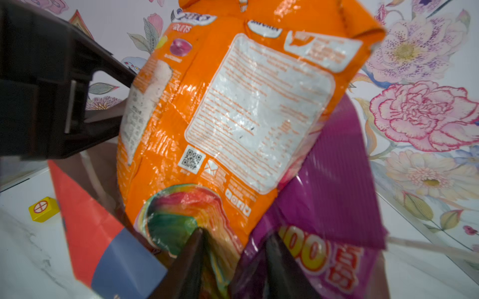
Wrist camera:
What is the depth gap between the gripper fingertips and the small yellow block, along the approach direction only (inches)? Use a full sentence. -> Depth-wise, along the approach, the small yellow block lies in front of the fingers by 6.1 inches.
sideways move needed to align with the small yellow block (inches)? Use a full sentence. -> The TCP must translate sideways to align with the small yellow block, by 13.6 inches left.
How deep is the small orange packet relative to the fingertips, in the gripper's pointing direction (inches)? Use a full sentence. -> In the pointing direction, the distance still to close between the jaws and the small orange packet is 1.1 inches.
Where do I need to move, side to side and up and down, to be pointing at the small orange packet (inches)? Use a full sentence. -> Aligning the claw with the small orange packet in the gripper's frame takes 0.1 inches right and 3.0 inches up.
